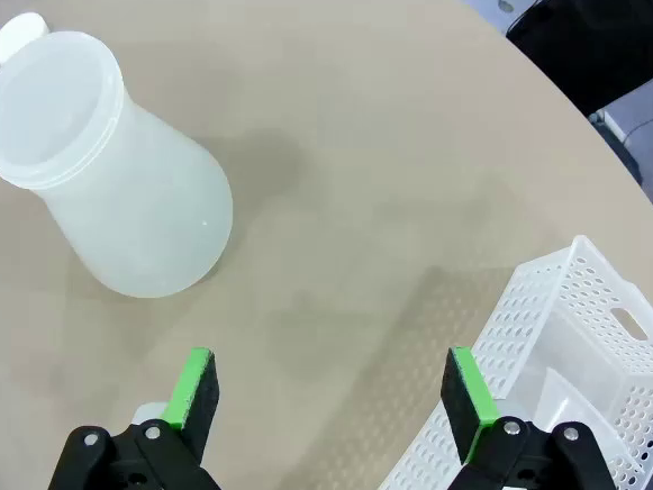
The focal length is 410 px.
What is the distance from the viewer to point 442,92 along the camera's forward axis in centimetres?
30.4

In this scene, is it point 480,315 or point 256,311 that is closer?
point 256,311

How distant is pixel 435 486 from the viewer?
0.196 meters

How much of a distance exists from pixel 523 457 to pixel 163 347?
0.717ft

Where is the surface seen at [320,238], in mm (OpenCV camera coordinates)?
(-4, -4, 268)

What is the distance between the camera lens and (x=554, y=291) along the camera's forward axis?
0.721 ft

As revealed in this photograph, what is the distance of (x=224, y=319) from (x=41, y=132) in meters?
0.180

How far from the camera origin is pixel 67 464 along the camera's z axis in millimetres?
72

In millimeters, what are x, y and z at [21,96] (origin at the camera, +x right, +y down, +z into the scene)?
(-85, -42, 86)

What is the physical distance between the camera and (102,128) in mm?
92

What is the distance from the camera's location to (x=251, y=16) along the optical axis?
0.918ft

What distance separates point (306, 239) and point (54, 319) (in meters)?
0.181

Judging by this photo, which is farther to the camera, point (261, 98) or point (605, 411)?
point (605, 411)

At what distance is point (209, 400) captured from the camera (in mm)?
121

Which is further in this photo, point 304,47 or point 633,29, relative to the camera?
point 633,29

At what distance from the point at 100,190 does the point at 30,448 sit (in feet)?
0.772

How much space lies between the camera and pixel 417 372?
0.881 ft
